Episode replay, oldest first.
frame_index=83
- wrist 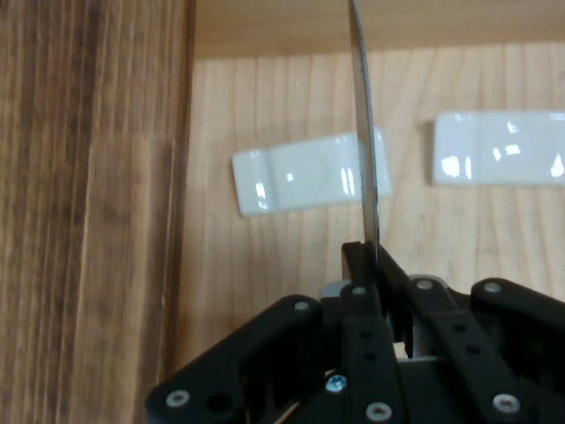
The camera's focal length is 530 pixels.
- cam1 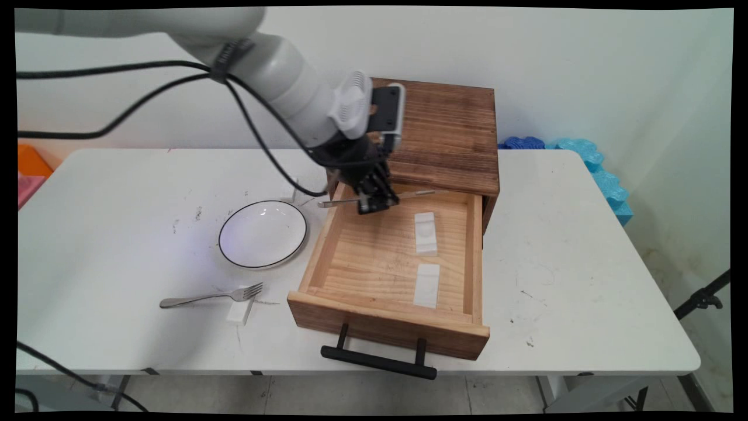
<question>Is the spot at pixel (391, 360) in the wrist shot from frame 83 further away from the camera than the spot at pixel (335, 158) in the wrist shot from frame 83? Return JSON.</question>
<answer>{"answer": false}</answer>
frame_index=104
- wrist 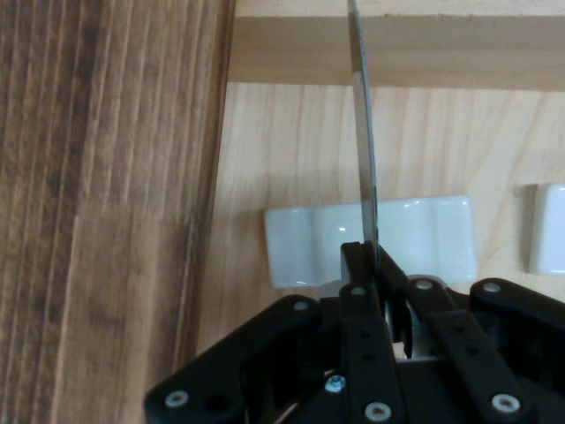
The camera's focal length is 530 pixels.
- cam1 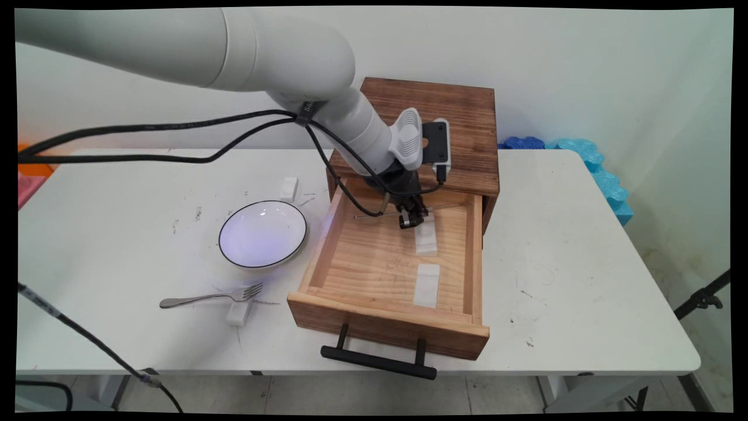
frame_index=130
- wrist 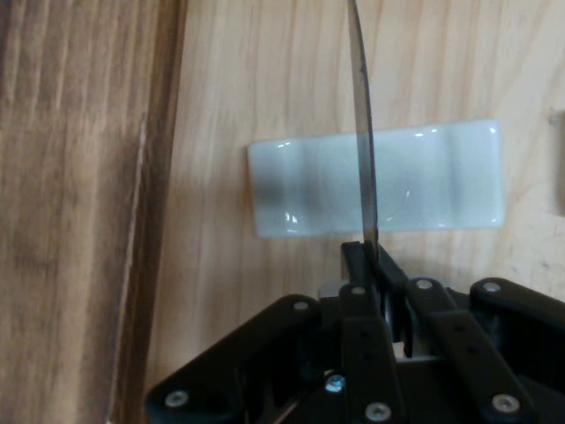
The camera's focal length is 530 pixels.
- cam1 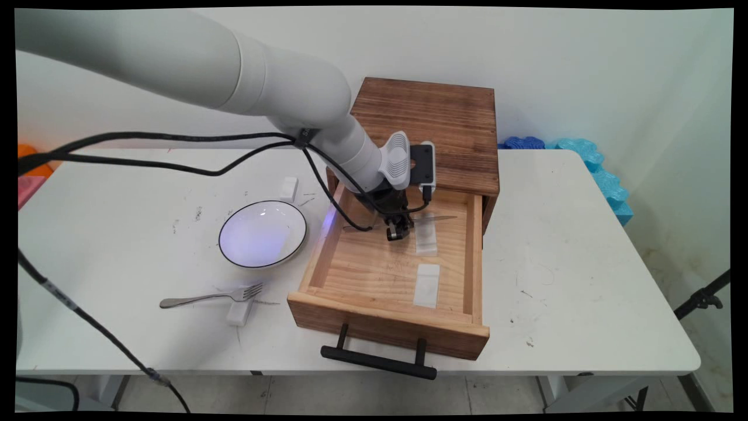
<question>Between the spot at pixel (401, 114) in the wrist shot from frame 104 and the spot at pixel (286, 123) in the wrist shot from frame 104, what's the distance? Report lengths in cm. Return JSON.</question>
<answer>{"answer_cm": 6.3}</answer>
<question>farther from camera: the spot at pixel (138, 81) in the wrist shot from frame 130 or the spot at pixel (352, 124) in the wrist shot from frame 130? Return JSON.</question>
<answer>{"answer": "spot at pixel (352, 124) in the wrist shot from frame 130"}</answer>
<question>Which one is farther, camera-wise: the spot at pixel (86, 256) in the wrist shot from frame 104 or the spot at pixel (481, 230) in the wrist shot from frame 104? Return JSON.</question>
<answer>{"answer": "spot at pixel (481, 230) in the wrist shot from frame 104"}</answer>
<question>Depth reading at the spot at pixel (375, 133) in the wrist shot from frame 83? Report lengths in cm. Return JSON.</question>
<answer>{"answer_cm": 33.9}</answer>
